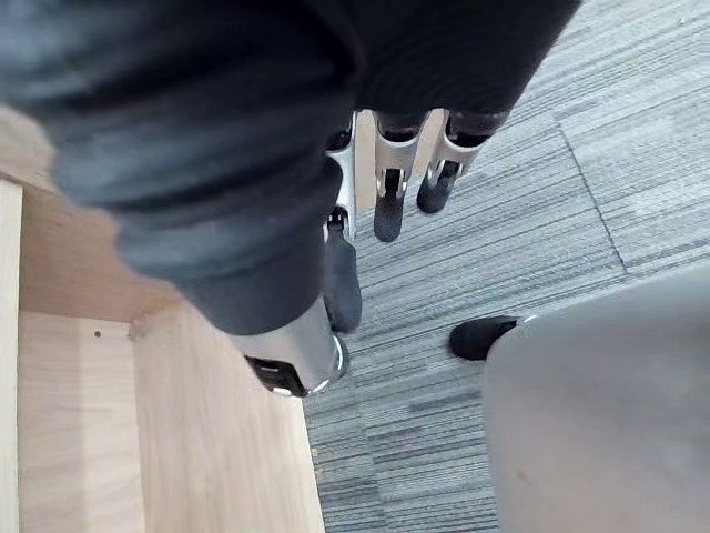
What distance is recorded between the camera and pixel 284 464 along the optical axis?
599mm

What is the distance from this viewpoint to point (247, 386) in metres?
0.66

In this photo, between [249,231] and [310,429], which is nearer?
[249,231]

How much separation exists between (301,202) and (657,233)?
0.65 meters

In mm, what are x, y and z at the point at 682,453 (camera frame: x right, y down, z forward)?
(179, 93, 170)

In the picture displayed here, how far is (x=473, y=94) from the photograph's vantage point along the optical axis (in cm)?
7.5

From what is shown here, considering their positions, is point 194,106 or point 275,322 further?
point 275,322

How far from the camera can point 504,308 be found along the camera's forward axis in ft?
1.86

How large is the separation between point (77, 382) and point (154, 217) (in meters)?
0.71

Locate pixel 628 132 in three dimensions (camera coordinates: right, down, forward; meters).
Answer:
(0.474, -0.244, 0.549)

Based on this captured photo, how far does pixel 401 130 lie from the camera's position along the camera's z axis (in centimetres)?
10.2

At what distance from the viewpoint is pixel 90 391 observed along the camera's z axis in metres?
0.62

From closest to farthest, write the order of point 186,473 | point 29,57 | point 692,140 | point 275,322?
point 29,57
point 275,322
point 692,140
point 186,473

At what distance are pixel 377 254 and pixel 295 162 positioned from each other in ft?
1.98

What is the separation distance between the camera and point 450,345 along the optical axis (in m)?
0.58

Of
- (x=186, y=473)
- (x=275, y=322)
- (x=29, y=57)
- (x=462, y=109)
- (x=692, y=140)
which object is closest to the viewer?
(x=29, y=57)

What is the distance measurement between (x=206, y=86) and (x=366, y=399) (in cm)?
62.1

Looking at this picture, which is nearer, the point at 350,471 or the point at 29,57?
the point at 29,57

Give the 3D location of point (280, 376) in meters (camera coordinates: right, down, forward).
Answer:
(-0.028, 0.042, 0.144)

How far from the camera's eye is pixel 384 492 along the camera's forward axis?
22.54 inches

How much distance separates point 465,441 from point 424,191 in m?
0.51

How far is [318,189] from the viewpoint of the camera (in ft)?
0.28

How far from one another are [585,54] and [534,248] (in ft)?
1.25
